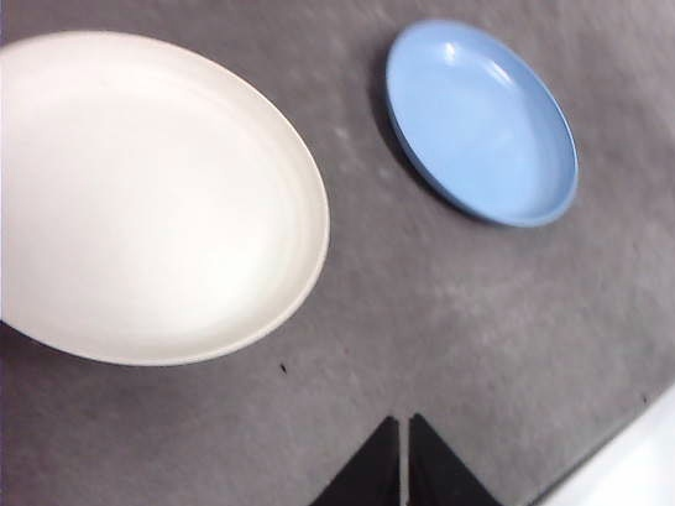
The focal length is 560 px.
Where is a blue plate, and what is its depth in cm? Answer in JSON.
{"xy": [479, 124], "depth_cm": 50.3}
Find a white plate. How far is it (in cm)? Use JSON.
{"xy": [166, 217], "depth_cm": 32.5}
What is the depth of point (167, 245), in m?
0.32
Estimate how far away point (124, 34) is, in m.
0.36
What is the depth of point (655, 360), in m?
0.52
